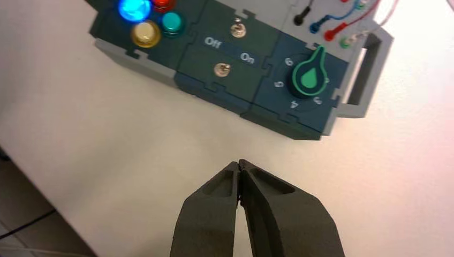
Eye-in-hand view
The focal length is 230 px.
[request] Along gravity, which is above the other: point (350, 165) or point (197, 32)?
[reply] Point (197, 32) is higher.
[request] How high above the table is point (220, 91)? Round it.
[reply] It's 9 cm up.
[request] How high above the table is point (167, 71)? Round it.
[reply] It's 9 cm up.
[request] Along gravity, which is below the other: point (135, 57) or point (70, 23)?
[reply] It's point (70, 23).
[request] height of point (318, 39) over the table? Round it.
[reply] It's 9 cm up.
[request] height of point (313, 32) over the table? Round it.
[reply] It's 9 cm up.
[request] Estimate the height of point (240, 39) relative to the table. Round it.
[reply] It's 9 cm up.
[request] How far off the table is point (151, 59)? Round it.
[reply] It's 9 cm up.
